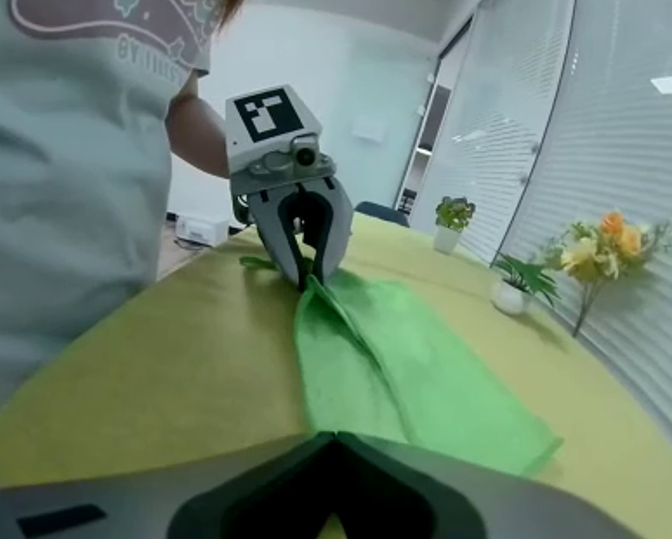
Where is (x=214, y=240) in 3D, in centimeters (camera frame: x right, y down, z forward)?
(-113.4, -28.7, 233.6)

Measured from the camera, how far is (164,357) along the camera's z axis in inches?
5.17

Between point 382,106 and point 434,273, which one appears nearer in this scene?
point 434,273

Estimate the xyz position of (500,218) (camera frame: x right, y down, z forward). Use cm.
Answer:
(50.3, -16.8, 73.2)

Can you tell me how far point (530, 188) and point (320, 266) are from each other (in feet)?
2.383

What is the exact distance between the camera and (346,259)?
389 millimetres

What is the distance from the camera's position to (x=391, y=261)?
1.465ft

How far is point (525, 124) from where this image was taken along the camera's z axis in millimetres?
691

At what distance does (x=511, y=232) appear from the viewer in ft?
2.218

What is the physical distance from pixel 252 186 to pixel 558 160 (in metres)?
0.740

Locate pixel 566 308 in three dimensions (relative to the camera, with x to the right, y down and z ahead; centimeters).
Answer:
(46.4, 6.4, 42.2)

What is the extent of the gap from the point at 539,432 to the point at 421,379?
0.101 meters

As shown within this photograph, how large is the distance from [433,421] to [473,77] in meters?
1.737

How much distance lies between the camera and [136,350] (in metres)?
0.129

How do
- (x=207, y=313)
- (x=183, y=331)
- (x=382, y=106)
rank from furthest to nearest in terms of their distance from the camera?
(x=382, y=106), (x=207, y=313), (x=183, y=331)

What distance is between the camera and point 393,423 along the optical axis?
0.125 meters

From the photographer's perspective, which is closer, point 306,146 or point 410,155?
point 306,146

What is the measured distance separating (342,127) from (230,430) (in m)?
2.753

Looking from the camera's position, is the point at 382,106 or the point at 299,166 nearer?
the point at 299,166

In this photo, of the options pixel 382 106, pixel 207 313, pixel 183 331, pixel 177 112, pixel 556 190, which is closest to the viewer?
pixel 183 331

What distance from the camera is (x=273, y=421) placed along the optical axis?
0.114 metres

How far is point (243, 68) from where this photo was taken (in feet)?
7.545

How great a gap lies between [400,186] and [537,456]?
2661 millimetres
